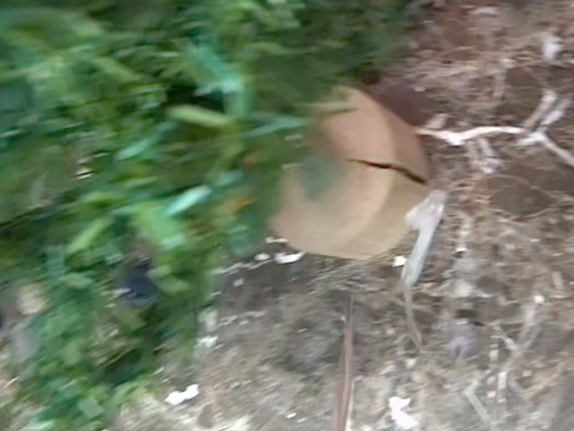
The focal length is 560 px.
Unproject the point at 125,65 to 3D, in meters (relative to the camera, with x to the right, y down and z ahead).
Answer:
(-0.043, -0.038, 0.152)

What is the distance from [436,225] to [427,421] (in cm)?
10.6

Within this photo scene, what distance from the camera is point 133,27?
0.148m

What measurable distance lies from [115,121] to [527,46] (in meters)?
0.255

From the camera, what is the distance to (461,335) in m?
0.318

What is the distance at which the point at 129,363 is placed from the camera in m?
0.214

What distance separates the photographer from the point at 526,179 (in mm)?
306

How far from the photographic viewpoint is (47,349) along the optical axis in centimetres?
19.8

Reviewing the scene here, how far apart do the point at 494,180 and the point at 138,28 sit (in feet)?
0.769

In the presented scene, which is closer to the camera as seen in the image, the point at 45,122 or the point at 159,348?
the point at 45,122

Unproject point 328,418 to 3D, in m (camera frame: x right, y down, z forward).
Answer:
(0.028, 0.120, 0.362)

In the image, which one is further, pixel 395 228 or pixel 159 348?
pixel 395 228

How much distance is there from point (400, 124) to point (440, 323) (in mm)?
111

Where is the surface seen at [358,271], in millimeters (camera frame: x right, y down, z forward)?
(48, 33, 363)

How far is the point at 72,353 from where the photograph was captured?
195 millimetres

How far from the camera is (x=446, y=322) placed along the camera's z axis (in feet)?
1.065

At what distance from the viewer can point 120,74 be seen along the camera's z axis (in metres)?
0.147

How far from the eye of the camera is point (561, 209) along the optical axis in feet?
0.963

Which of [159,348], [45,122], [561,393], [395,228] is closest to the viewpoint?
[45,122]

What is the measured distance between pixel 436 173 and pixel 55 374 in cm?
23.4

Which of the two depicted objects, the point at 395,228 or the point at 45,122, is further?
the point at 395,228

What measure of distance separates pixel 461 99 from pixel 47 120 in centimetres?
25.0

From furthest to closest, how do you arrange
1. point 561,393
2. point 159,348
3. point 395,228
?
1. point 395,228
2. point 561,393
3. point 159,348
